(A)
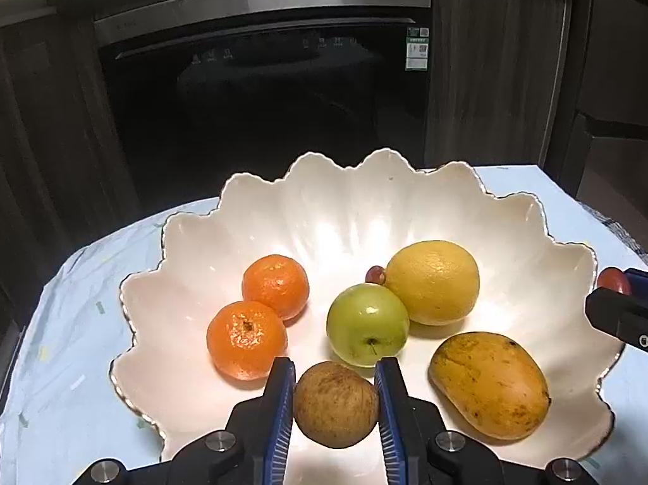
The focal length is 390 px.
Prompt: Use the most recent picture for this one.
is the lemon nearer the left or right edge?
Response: Right.

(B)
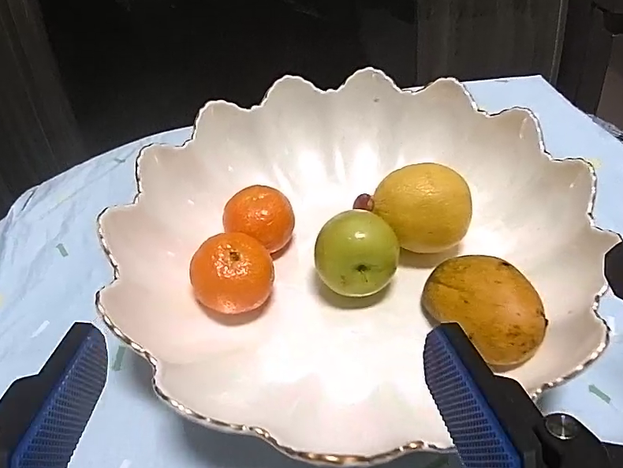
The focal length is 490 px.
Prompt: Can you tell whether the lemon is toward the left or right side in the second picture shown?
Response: Right.

